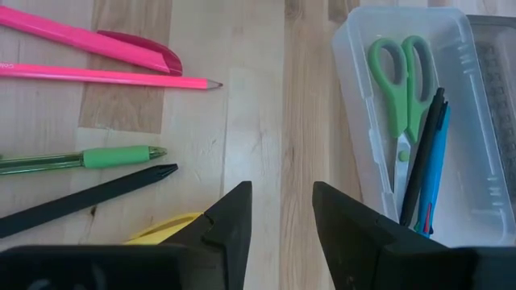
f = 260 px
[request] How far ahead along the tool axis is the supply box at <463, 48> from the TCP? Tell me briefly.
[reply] About 6.4 inches, forward only.
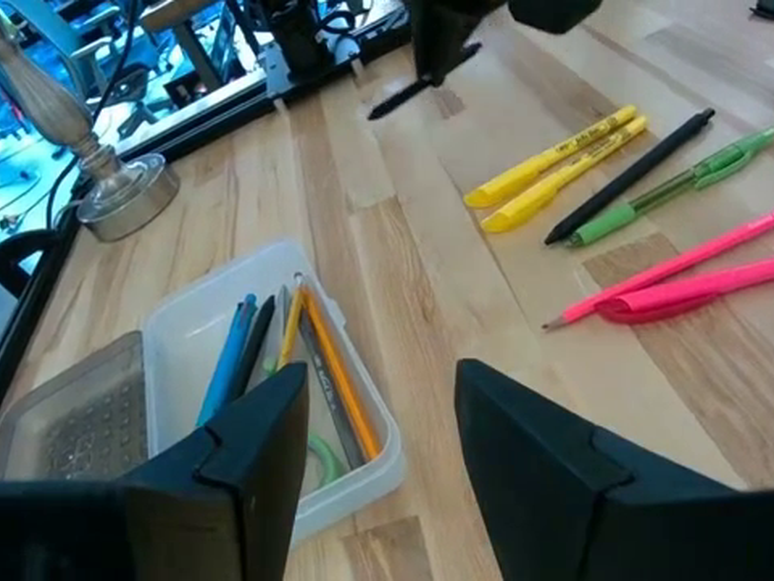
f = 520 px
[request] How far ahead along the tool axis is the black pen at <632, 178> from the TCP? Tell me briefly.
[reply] About 9.4 inches, forward only.
